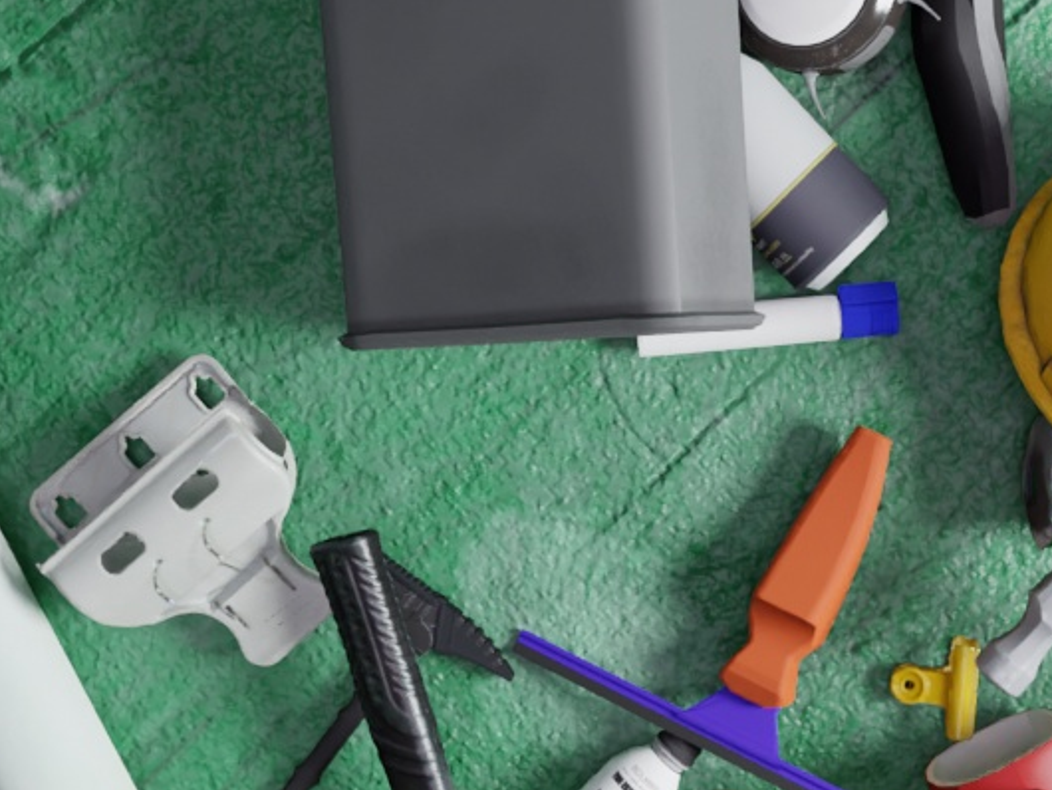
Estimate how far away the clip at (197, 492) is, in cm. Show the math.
Edges: (101, 431), (291, 650)
Real span across the view ≈ 14.5 cm
Span in pixels = √((291 - 101)² + (650 - 431)²) = 290 px
Focal length ≈ 1820 px
Depth = focal length · real span / span in pixels = 1820 · 14.5 / 290 = 91.0 cm
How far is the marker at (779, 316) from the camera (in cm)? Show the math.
Edges: (638, 337), (900, 311)
Real span across the view ≈ 13.5 cm
Span in pixels = √((900 - 638)² + (337 - 311)²) = 263 px
Depth = focal length · real span / span in pixels = 1820 · 13.5 / 263 = 93.4 cm
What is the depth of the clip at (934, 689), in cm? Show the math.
Edges: (954, 636), (953, 742)
Real span across the view ≈ 5.7 cm
Span in pixels = √((954 - 953)² + (742 - 636)²) = 106 px
Depth = focal length · real span / span in pixels = 1820 · 5.7 / 106 = 97.9 cm
